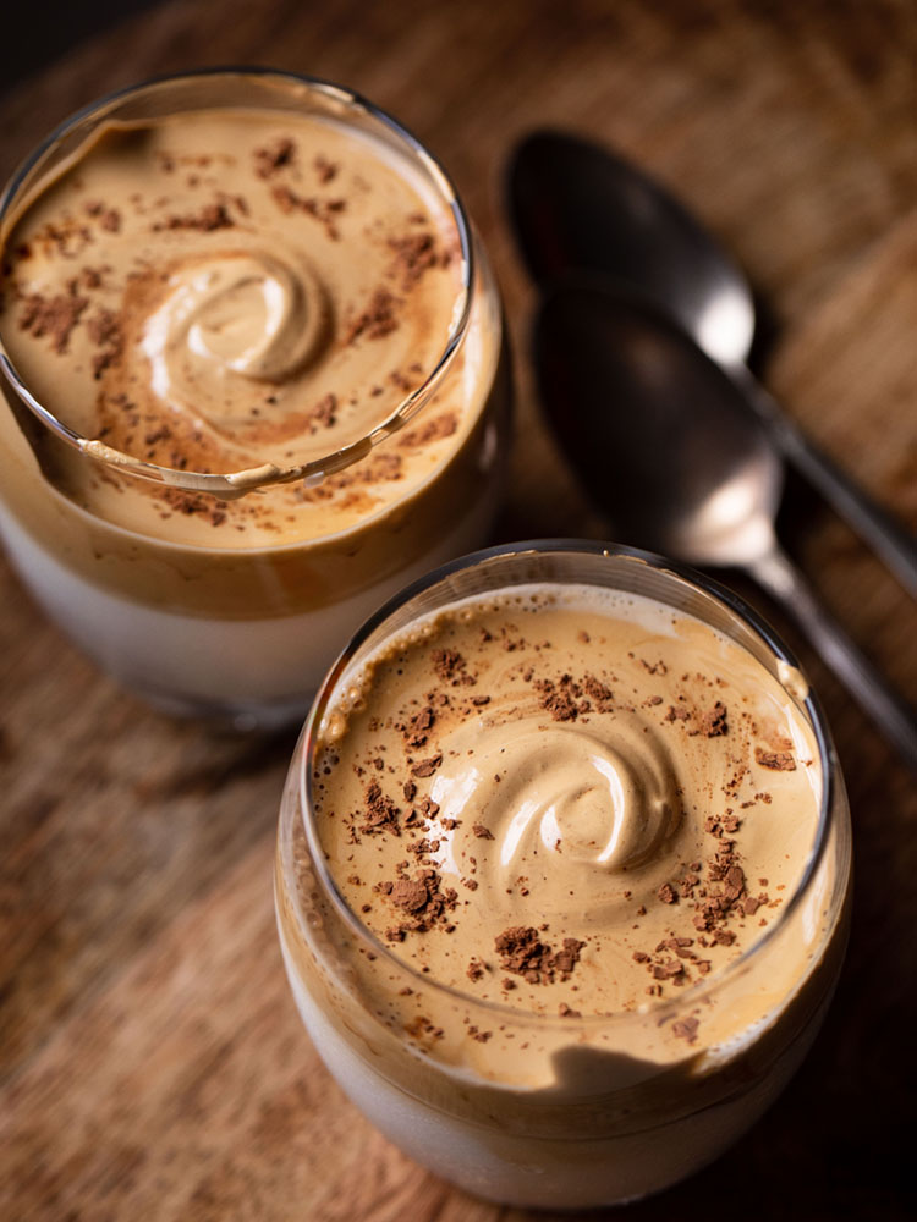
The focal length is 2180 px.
how much farther is the spoon bowl at pixel column 655, row 428 compared to the glass rim at pixel column 569, row 549
A. 127 mm
B. 90 mm
-> B
Find the depth of the dessert glass with foam at pixel column 564, row 874.
A. 563 mm
B. 315 mm
C. 177 mm
-> B
How far is the clear glass cup at pixel column 578, row 1058 from me, looking through this camera?
A. 180 mm
B. 295 mm
-> B
Taking depth into account, what's the distance between the clear glass cup at pixel column 578, row 1058 and the spoon bowl at pixel column 655, row 428?
A. 163 mm
B. 331 mm
-> A
What depth would a depth sensor at the camera report for the chocolate shaving at pixel column 536, row 956?
A. 513 mm
B. 186 mm
C. 309 mm
D. 852 mm
-> C
Quick check: how far is the point at column 372, row 579 from the glass rim at pixel column 569, row 549?
A. 75 mm
B. 35 mm
C. 17 mm
D. 8 mm
-> B
Distance of the point at column 132, row 258 from the lens?
A. 369 mm
B. 782 mm
-> A
How far into the scene is the point at column 372, row 579, counting from the camera?
A. 352 mm
B. 182 mm
-> A
